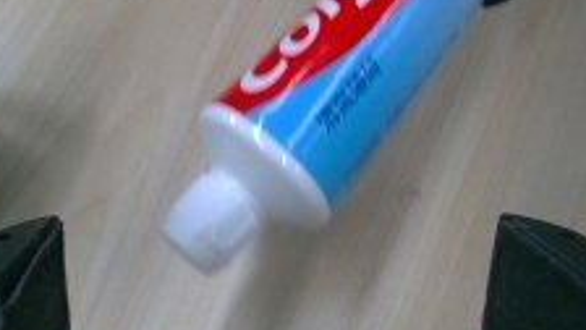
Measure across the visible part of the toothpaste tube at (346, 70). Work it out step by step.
Physical size ~ 2.9 cm
Edge pixels: (294, 32), (404, 112)
Apparent size = sqrt((404 - 294)**2 + (112 - 32)**2) = 136 px
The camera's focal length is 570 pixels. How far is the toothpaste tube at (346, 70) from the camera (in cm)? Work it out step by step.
Distance = focal length * physical size / apparent size = 570 * 2.9 / 136 = 12.2 cm
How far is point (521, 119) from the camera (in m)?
0.17
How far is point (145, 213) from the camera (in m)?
0.18
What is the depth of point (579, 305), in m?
0.07
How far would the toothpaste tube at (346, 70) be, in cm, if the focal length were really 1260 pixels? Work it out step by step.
Distance = focal length * physical size / apparent size = 1260 * 2.9 / 136 = 26.9 cm
